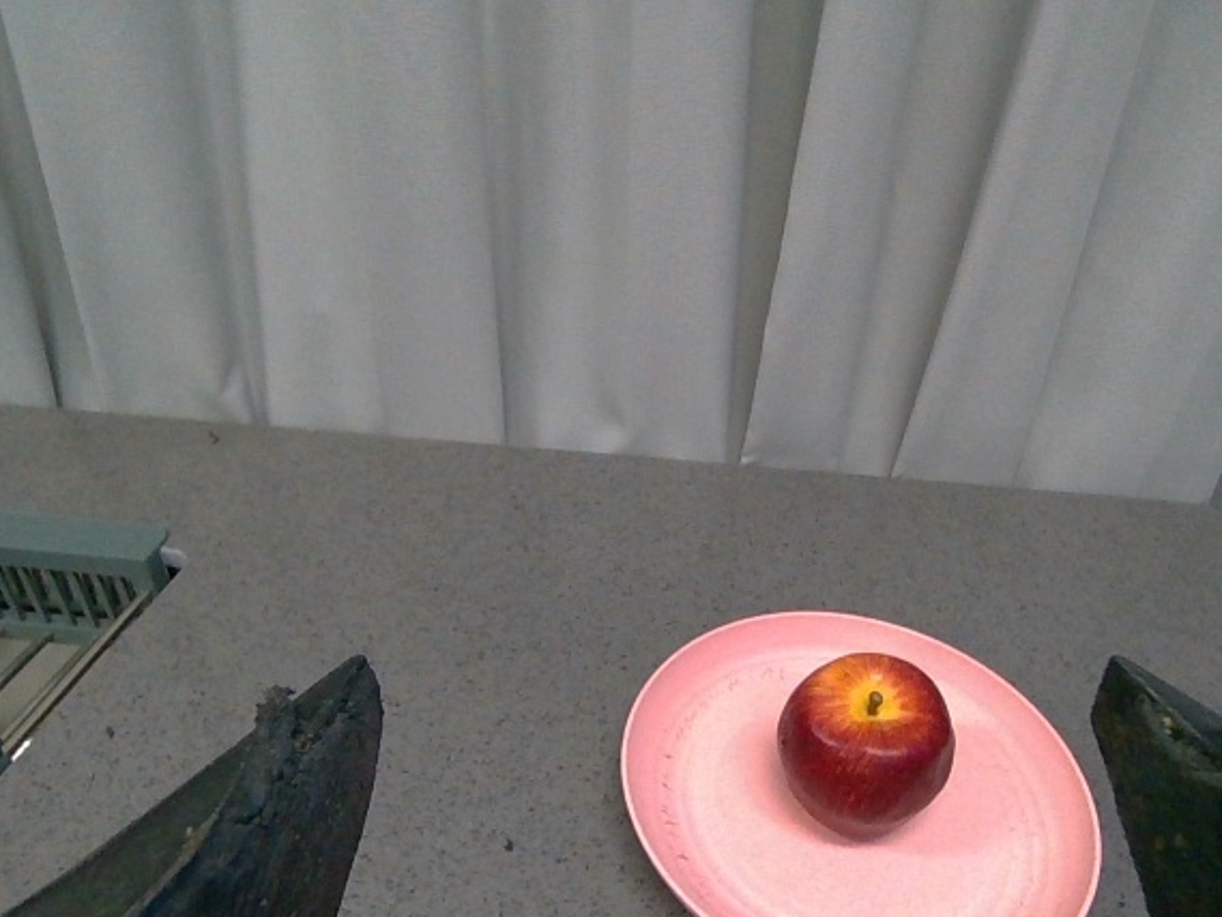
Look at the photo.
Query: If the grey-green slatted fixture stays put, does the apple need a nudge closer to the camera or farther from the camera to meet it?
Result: farther
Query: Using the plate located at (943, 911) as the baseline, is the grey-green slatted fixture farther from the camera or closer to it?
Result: farther
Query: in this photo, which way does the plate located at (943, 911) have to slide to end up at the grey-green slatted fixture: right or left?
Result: left
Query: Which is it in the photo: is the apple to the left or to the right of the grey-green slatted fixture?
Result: right
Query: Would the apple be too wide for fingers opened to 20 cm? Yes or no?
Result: No.
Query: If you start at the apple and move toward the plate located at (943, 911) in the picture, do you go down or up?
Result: down
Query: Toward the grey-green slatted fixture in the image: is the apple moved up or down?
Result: up
